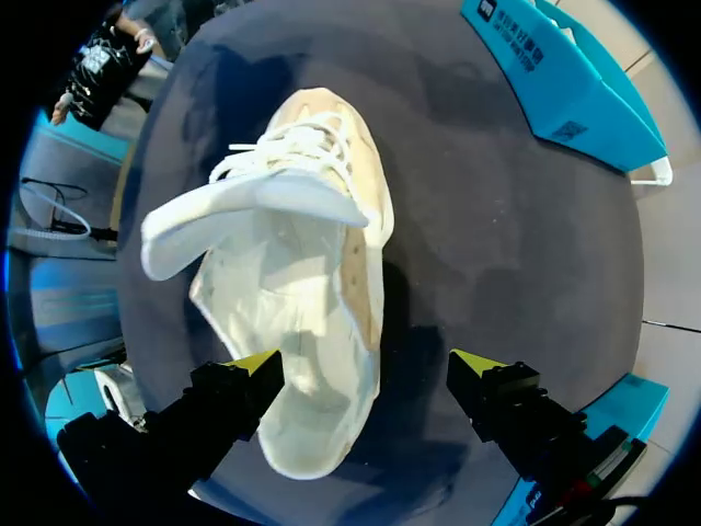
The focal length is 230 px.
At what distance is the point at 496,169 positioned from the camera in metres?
0.202

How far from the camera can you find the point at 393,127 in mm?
205

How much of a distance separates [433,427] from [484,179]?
268 mm

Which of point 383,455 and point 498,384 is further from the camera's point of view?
point 383,455

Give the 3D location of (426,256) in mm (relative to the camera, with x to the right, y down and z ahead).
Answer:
(54, -11, 202)

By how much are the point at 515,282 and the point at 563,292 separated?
0.082 meters

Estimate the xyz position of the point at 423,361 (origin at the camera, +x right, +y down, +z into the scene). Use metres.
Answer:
(0.054, 0.086, 0.201)

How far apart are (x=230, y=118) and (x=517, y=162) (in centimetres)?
35.2

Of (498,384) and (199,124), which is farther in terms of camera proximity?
(199,124)

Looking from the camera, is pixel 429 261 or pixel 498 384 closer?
pixel 498 384

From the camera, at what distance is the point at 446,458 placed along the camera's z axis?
0.647 feet

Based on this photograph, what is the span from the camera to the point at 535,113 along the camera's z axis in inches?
7.13

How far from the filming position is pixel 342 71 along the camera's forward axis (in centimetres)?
20.7

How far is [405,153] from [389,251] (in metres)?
0.099

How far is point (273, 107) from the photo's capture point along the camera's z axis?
0.208m

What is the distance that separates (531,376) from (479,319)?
14.6 centimetres

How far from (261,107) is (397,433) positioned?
15.94 inches

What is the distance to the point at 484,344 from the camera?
19.9 centimetres

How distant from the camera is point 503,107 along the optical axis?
202 millimetres

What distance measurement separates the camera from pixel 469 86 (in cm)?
20.4

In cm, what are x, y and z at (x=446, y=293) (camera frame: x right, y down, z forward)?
(7.3, 2.1, 20.1)
